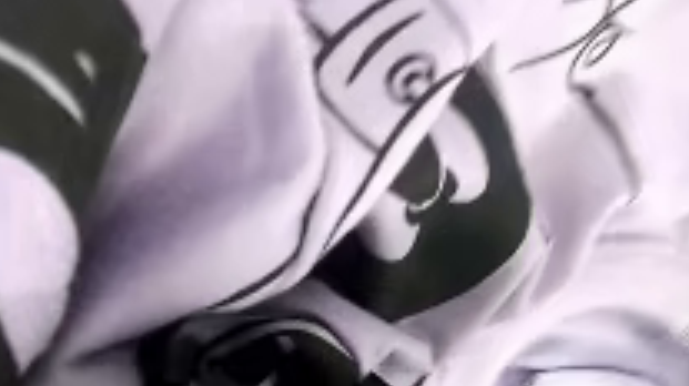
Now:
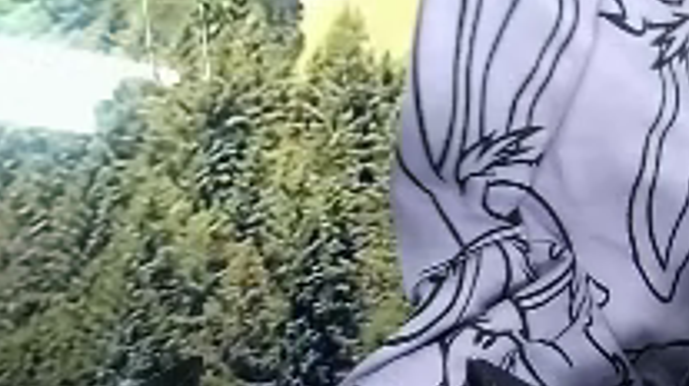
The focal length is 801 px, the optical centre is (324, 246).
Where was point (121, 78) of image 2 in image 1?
out of view
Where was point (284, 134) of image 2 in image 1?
out of view
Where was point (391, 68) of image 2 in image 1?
out of view
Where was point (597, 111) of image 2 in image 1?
out of view
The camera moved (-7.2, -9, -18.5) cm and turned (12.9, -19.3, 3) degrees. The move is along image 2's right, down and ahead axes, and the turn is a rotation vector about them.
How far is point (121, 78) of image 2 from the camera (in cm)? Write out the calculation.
In image 1: out of view, so can't triangulate
Depth by eye ≈ 26.8 cm
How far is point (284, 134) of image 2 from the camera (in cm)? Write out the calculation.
In image 1: out of view, so can't triangulate
Depth by eye ≈ 28.2 cm
